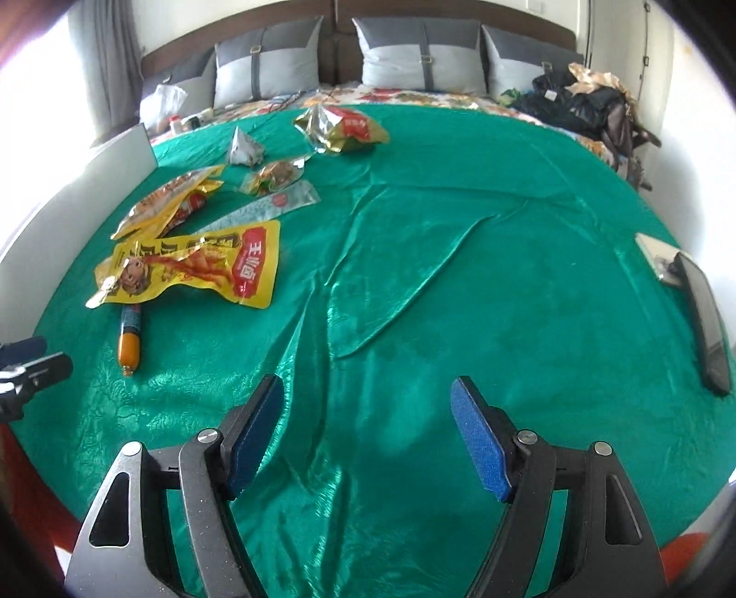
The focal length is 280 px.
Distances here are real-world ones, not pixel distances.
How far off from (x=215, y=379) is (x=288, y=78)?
4.393 ft

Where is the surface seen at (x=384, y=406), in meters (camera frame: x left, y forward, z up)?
(-0.010, 0.126, -0.047)

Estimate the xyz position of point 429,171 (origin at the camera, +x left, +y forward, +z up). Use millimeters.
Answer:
(-68, 265, 138)

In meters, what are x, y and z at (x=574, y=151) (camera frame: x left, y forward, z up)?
(-0.389, 0.356, 0.282)

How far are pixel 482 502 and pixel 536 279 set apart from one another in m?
0.145

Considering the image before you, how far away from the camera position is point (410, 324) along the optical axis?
15.3cm

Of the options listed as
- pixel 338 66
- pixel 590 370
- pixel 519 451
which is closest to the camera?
pixel 519 451

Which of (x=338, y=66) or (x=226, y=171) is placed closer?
(x=226, y=171)

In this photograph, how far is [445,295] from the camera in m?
0.164

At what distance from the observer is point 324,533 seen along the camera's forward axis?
89 mm

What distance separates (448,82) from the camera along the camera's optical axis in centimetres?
89.8

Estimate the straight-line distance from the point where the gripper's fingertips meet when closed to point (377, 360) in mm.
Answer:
16

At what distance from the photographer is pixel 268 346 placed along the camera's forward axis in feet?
0.486

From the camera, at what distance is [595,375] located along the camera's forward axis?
0.402 ft

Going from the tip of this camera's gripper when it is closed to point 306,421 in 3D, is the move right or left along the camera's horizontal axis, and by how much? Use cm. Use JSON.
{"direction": "left", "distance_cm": 2.8}

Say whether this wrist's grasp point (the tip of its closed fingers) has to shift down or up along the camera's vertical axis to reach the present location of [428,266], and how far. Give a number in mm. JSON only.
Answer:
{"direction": "up", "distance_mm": 61}

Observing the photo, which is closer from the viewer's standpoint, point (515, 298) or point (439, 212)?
point (515, 298)

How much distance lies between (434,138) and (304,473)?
394 mm

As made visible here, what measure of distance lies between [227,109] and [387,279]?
1.327 meters

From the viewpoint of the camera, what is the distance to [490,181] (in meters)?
0.253

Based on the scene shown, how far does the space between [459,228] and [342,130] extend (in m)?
0.170

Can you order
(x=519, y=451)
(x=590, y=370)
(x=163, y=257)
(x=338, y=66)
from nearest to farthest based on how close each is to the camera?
(x=519, y=451)
(x=590, y=370)
(x=163, y=257)
(x=338, y=66)

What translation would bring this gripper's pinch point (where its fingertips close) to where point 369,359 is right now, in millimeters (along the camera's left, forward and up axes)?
(-2, 12, 9)

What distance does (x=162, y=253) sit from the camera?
176mm

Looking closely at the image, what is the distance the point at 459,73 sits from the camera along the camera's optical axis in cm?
86.9

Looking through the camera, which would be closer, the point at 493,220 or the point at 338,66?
the point at 493,220

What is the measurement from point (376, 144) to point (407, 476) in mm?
346
